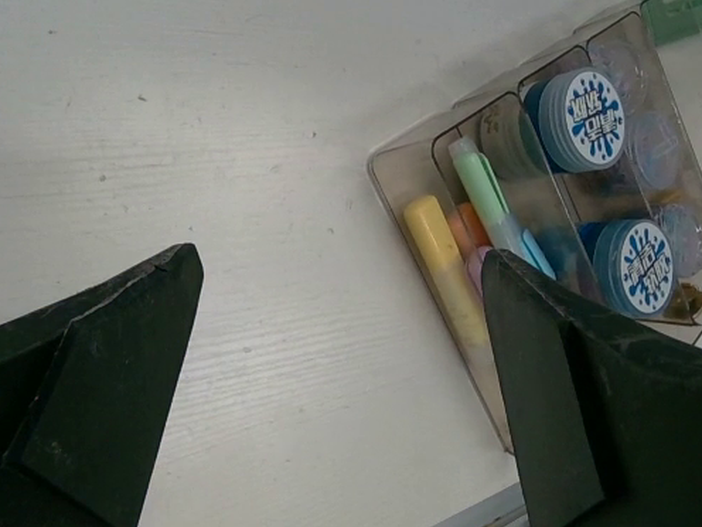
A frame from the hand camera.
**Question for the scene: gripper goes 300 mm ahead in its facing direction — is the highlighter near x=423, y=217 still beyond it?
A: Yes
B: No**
B: No

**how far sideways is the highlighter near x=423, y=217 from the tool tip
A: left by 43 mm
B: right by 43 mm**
B: right by 43 mm

